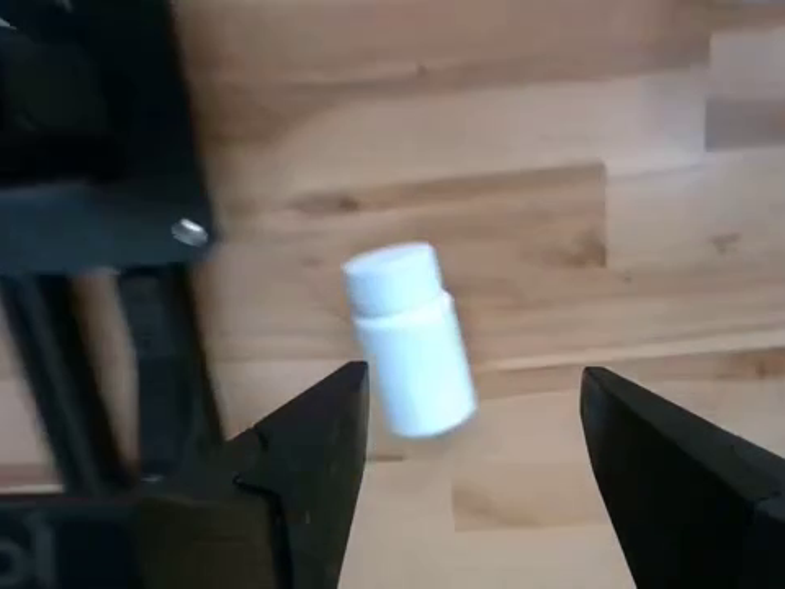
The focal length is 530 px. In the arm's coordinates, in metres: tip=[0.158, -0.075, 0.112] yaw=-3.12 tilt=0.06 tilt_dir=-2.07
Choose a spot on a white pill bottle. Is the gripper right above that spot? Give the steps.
White pill bottle: pixel (404, 318)
Where the gripper would land: (447, 258)
Error right in the picture ≈ -0.017 m
Error up in the picture ≈ -0.016 m
Picture right, in the arm's axes = (cos(yaw), sin(yaw)) = (cos(-3.12), sin(-3.12)) = (-1.000, -0.022)
Picture up, in the arm's axes = (-sin(yaw), cos(yaw)) = (0.022, -1.000)
Move = error right × picture right + error up × picture up = -0.017 × (-1.000, -0.022) + (-0.016) × (0.022, -1.000) = (0.017, 0.016) m
New position = tip + move = (0.158, -0.075) + (0.017, 0.016) = (0.175, -0.059) m
Distance to move = √(0.017² + 0.016²) = 0.023 m
Lined up (within 0.02 m)? 0.023 ≥ 0.02, so no
